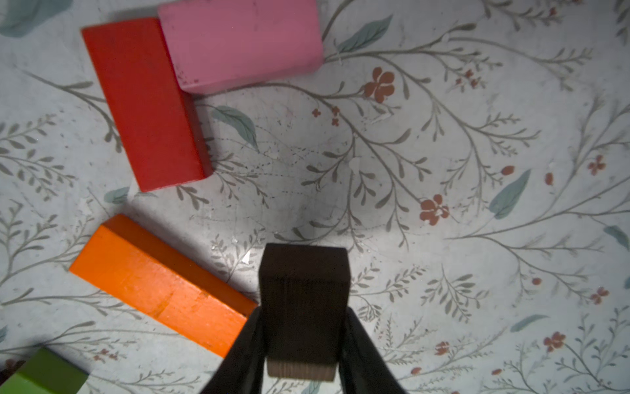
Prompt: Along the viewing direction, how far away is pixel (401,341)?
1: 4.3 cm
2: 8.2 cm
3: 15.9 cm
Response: 3: 15.9 cm

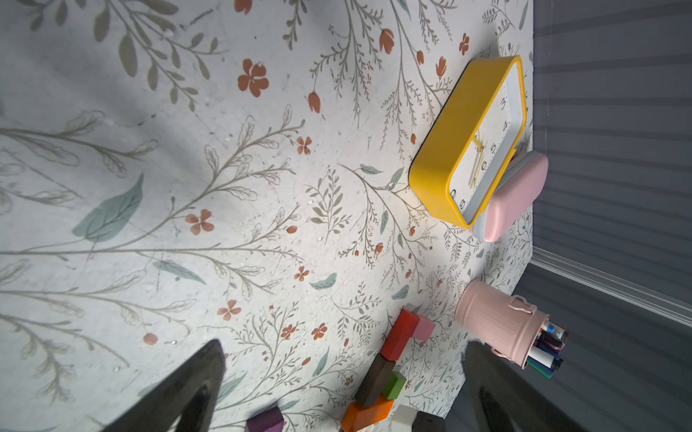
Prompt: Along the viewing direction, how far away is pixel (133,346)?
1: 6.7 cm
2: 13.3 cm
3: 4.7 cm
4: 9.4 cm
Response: 2: 13.3 cm

